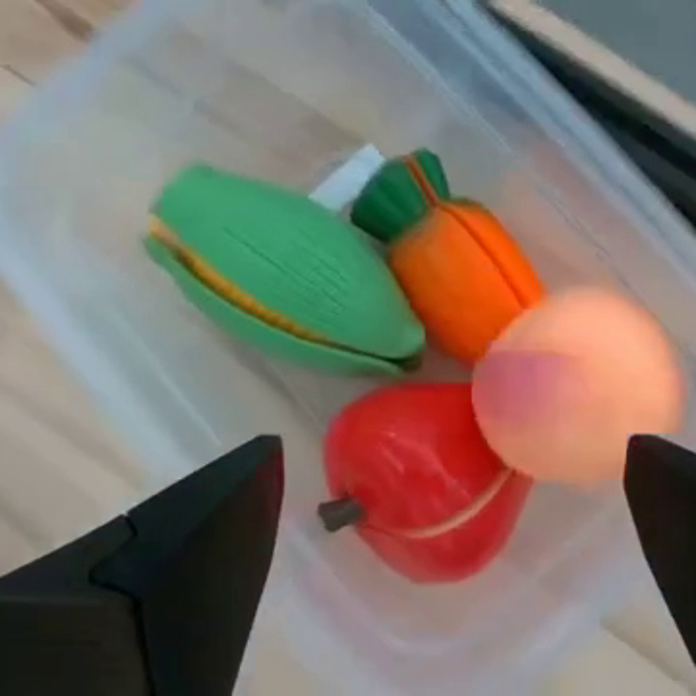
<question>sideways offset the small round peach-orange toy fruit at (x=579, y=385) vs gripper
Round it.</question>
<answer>That's 3 cm right.</answer>
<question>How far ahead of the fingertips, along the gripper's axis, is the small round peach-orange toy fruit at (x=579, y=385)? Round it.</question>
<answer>About 4 cm.</answer>
